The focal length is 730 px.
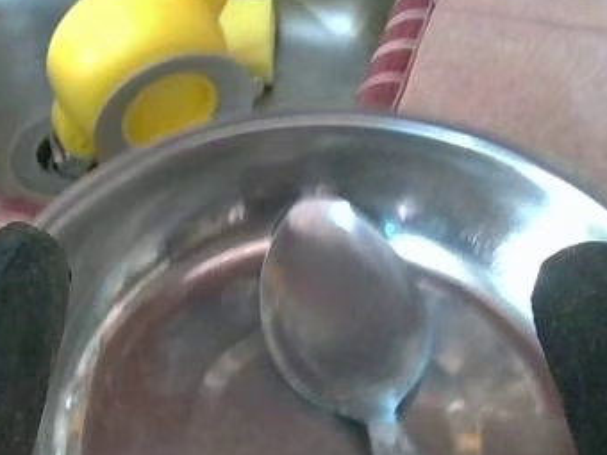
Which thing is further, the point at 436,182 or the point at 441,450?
the point at 436,182

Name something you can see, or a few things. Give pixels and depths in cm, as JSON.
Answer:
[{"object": "metal spoon", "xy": [343, 316], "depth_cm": 16.9}]

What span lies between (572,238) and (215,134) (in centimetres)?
8.2

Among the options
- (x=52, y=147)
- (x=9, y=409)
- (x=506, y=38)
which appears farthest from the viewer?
(x=52, y=147)

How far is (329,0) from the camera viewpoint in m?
0.475

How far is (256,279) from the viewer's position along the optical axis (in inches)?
7.02

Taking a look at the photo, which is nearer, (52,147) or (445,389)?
(445,389)

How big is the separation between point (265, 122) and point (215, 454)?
0.076 meters

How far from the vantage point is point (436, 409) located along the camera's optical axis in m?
0.157

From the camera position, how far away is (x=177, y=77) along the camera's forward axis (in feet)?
1.282

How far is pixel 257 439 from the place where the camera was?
15.1 centimetres

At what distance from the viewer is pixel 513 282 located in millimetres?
171

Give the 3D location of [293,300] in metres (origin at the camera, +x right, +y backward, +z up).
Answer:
(-0.003, -0.171, -0.017)

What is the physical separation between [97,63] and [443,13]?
0.200 m

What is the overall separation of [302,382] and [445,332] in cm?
3.5

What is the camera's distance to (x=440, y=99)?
0.227 metres

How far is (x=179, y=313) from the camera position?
0.559ft

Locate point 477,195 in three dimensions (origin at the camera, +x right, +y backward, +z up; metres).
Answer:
(0.040, -0.170, 0.008)
